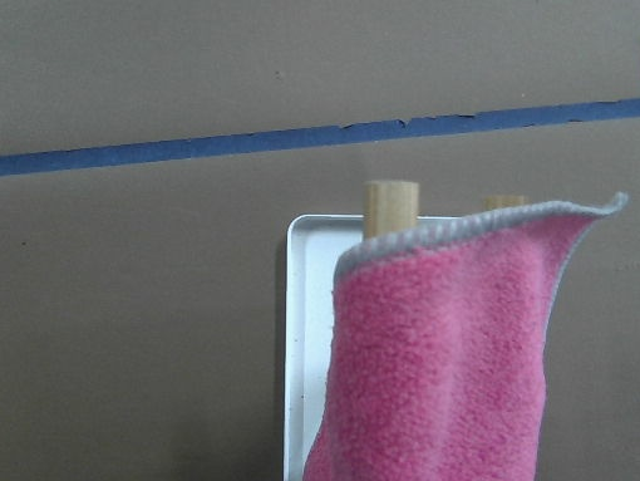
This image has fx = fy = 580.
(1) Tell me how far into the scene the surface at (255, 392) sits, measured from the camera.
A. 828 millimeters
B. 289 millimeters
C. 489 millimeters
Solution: B. 289 millimeters
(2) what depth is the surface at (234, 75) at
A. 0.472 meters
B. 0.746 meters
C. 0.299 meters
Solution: C. 0.299 meters
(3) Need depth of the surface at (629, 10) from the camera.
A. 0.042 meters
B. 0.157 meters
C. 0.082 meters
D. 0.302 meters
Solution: D. 0.302 meters
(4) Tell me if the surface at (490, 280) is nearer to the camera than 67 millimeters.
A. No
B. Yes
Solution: A. No
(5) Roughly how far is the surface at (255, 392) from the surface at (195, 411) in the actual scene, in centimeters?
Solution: 3.1 centimeters
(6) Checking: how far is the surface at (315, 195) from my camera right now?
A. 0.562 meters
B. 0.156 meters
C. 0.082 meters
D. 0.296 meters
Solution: D. 0.296 meters
